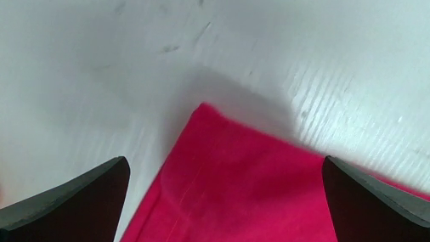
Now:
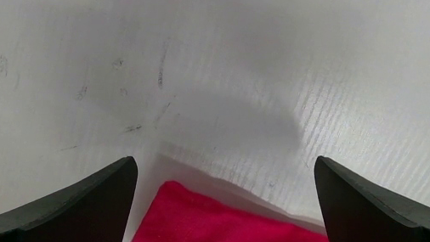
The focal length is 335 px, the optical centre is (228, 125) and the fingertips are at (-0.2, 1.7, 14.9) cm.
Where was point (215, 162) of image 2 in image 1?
[251, 85]
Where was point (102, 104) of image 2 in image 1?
[140, 21]
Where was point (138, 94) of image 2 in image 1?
[178, 12]
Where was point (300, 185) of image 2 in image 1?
[331, 117]
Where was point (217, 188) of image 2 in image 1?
[254, 109]
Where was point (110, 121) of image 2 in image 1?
[148, 40]
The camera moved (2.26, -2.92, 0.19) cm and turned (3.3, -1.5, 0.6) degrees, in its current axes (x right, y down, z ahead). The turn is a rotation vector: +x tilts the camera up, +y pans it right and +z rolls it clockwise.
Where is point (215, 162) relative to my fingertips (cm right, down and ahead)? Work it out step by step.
Same point in image 1: (251, 85)
Lens distortion: small
With the camera's turn undone = (251, 85) rotated by (-3.3, 1.5, -0.6) degrees = (259, 104)
Disparity in y = 104 − 162 = -58 px
Pixels from centre = 104 − 125 = -21 px
Depth = (focal length × move down − pixels from centre × move ahead) ÷ disparity = (335 × (-2.92) − (-21) × 0.19) ÷ (-58) = (-978.2 − (-3.99)) ÷ (-58) = -974.21 ÷ (-58) = 16.8 cm
Right of the camera = (x − centre x) × depth ÷ focal length = (215 − 228) × 16.8 ÷ 335 = -0.7 cm
Down from the camera = (y − centre y) × depth ÷ focal length = (162 − 125) × 16.8 ÷ 335 = 1.9 cm
From the fingertips = (right, down, depth) − fingertips = (-0.7, 1.9, 16.8) − (-0.2, 1.7, 14.9) = (-0.5, 0.2, 1.9) cm
If I closed now, would that point be between the fingertips? maybe
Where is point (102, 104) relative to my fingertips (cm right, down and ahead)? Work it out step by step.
Same point in image 1: (140, 21)
Lens distortion: small
With the camera's turn undone = (140, 21) rotated by (-3.3, 1.5, -0.6) degrees = (150, 43)
Disparity in y = 43 − 104 = -61 px
Pixels from centre = 43 − 125 = -82 px
Depth = (focal length × move down − pixels from centre × move ahead) ÷ disparity = (335 × (-2.92) − (-82) × 0.19) ÷ (-61) = (-978.2 − (-15.58)) ÷ (-61) = -962.62 ÷ (-61) = 15.8 cm
Right of the camera = (x − centre x) × depth ÷ focal length = (102 − 228) × 15.8 ÷ 335 = -5.9 cm
Down from the camera = (y − centre y) × depth ÷ focal length = (104 − 125) × 15.8 ÷ 335 = -1.0 cm
From the fingertips = (right, down, depth) − fingertips = (-5.9, -1.0, 15.8) − (-0.2, 1.7, 14.9) = (-5.7, -2.7, 0.9) cm
If I closed now, would that point be between the fingertips? no
